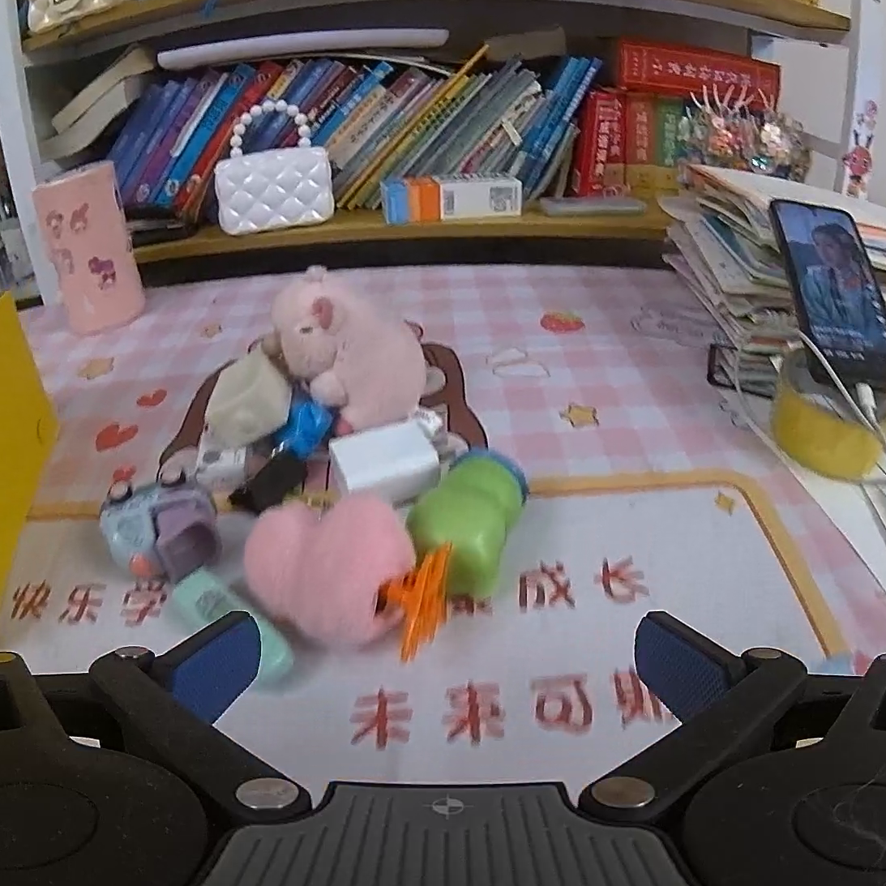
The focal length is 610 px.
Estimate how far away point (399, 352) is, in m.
0.350
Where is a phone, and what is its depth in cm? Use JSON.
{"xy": [841, 309], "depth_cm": 33.2}
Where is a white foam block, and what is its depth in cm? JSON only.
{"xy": [391, 463], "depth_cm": 31.4}
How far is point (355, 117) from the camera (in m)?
0.578
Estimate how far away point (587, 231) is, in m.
0.604
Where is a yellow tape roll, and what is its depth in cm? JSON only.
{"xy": [814, 426], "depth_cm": 32.5}
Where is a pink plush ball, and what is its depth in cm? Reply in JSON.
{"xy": [314, 572], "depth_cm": 23.5}
